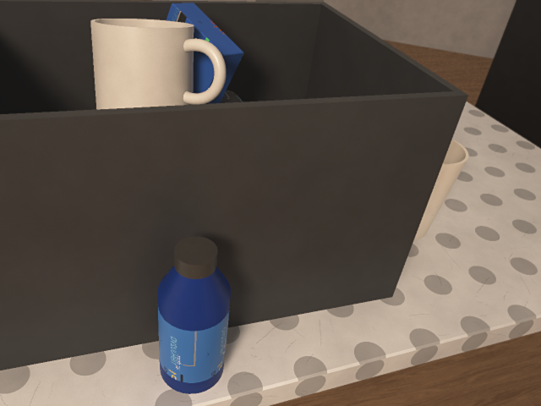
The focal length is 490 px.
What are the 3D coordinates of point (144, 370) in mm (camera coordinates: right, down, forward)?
(-105, 139, 400)

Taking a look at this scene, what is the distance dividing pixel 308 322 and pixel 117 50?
11.56 inches

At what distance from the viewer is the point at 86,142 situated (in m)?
0.295

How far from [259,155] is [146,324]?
0.179m

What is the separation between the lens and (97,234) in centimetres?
33.8

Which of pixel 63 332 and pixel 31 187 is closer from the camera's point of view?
pixel 31 187

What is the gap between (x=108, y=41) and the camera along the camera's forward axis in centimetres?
38.1

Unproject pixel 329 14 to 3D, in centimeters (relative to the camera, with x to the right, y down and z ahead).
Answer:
(6.5, -21.0, 54.9)

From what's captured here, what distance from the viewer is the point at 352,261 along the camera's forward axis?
451 mm

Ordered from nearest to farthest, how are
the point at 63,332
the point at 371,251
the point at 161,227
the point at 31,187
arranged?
the point at 31,187
the point at 161,227
the point at 63,332
the point at 371,251

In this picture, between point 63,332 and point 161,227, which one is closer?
point 161,227

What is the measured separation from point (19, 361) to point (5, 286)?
0.279 feet

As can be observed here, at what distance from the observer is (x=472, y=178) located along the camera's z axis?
72.3 centimetres

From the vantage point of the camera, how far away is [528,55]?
5.462ft

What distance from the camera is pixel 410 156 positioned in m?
0.396

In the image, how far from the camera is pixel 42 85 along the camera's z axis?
507mm

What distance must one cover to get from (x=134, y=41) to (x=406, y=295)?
0.356 m
